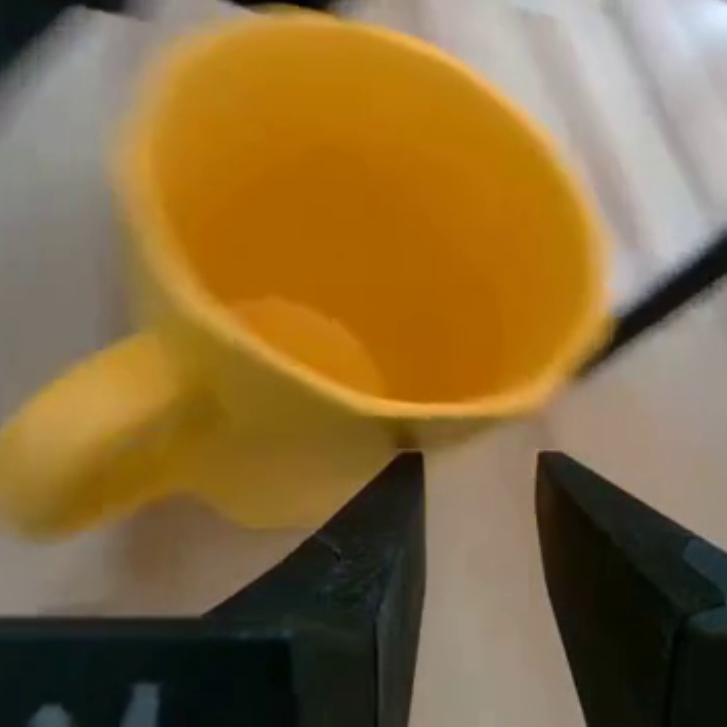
Which way would a fan aimed from the handle at pixel (87, 449) at the mug at pixel (369, 242) push the air, left or right as seen by the camera?
a) left b) right
b)
If a vertical crop line were drawn between the mug at pixel (369, 242) and the handle at pixel (87, 449), which side, right or left, should you keep to retain the handle at pixel (87, 449)?
a) right b) left
b)
Would the handle at pixel (87, 449) need a longer hook than the mug at pixel (369, 242) to pull it in to the camera?
a) yes b) no
b)
